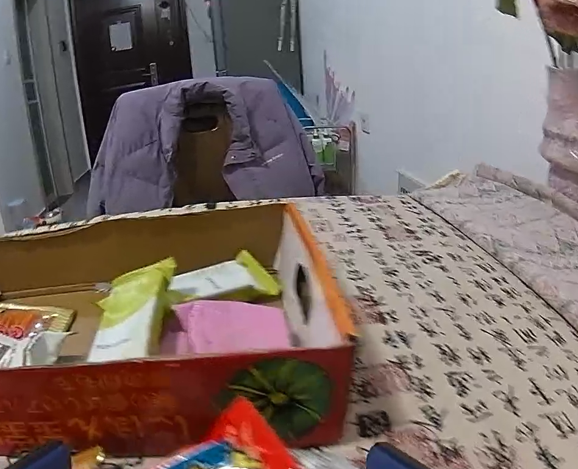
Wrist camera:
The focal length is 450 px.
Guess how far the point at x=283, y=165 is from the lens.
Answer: About 46.5 inches
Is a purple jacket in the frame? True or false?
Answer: True
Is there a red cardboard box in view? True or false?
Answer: True
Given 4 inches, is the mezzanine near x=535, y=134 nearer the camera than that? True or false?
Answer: Not in frame
